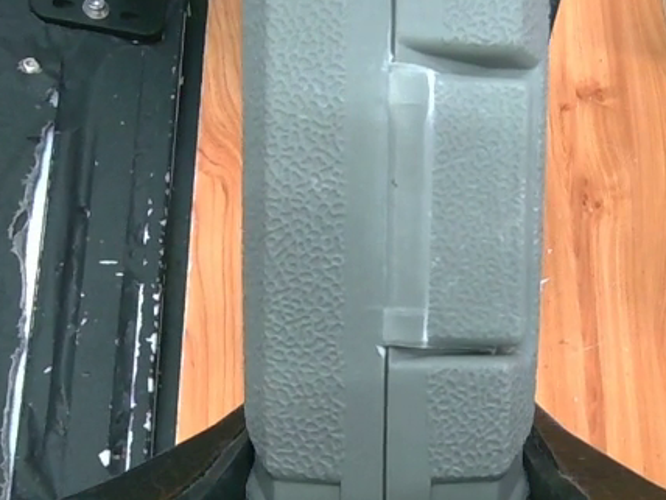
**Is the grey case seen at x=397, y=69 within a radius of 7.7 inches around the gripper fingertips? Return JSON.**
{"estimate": true}

